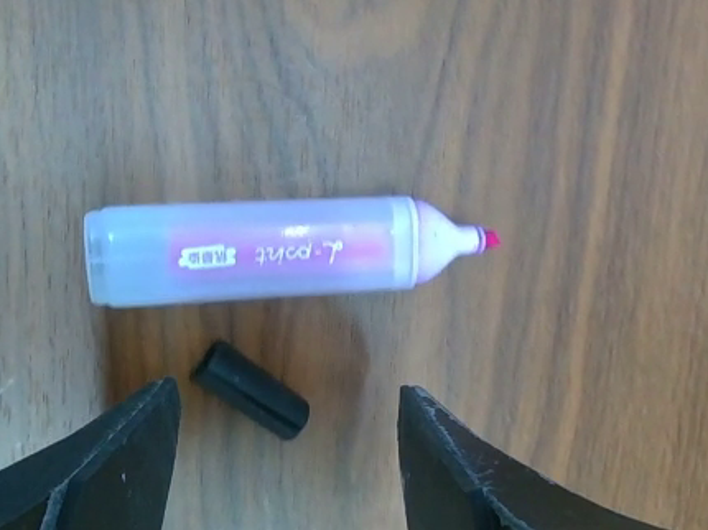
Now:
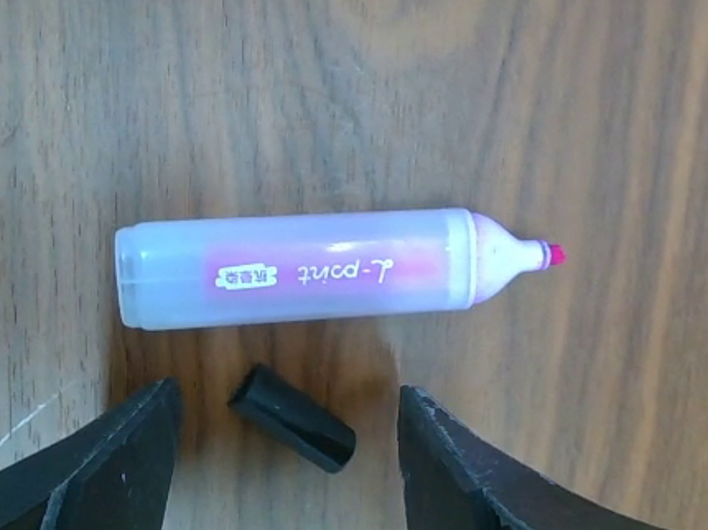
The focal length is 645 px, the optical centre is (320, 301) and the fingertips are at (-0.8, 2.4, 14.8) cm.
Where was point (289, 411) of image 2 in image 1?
[247, 383]
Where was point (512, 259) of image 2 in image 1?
[451, 243]
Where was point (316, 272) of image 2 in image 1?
[272, 253]
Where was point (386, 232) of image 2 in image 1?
[336, 217]
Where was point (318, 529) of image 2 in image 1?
[275, 493]
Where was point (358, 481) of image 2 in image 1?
[311, 447]
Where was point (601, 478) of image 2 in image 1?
[533, 445]
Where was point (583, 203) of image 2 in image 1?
[515, 192]
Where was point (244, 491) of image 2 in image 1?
[205, 458]
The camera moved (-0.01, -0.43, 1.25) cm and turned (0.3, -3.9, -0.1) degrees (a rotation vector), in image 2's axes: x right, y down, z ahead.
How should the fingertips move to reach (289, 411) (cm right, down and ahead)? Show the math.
In image 1: (247, 383)
Lens distortion: small
With the camera's turn undone = (247, 383) rotated by (-0.3, 3.9, 0.1) degrees = (291, 386)
Shift in y = 386 − 411 = -25 px
Pixels from centre = 386 − 301 = 85 px
Depth = (focal length × move down − pixels from centre × move ahead) ÷ shift = (645 × (-0.43) − 85 × 1.25) ÷ (-25) = (-277.35 − 106.25) ÷ (-25) = -383.6 ÷ (-25) = 15.3 cm
Right of the camera = (x − centre x) × depth ÷ focal length = (289 − 320) × 15.3 ÷ 645 = -0.7 cm
Down from the camera = (y − centre y) × depth ÷ focal length = (411 − 301) × 15.3 ÷ 645 = 2.6 cm
Offset = (right, down, depth) − fingertips = (-0.7, 2.6, 15.3) − (-0.8, 2.4, 14.8) = (0.1, 0.2, 0.5) cm
Would the fingertips close on that exact spot? yes
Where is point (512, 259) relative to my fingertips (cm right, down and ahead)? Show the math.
In image 1: (451, 243)
Lens distortion: small
With the camera's turn undone = (451, 243) rotated by (-0.3, 3.9, 0.1) degrees = (497, 246)
Shift in x = 497 − 512 = -15 px
Pixels from centre = 497 − 320 = 177 px
Depth = (focal length × move right − pixels from centre × move ahead) ÷ shift = (645 × (-0.01) − 177 × 1.25) ÷ (-15) = (-6.45 − 221.25) ÷ (-15) = -227.7 ÷ (-15) = 15.2 cm
Right of the camera = (x − centre x) × depth ÷ focal length = (512 − 320) × 15.2 ÷ 645 = 4.5 cm
Down from the camera = (y − centre y) × depth ÷ focal length = (259 − 301) × 15.2 ÷ 645 = -1.0 cm
Offset = (right, down, depth) − fingertips = (4.5, -1.0, 15.2) − (-0.8, 2.4, 14.8) = (5.3, -3.4, 0.4) cm
Would the fingertips close on that exact spot? no
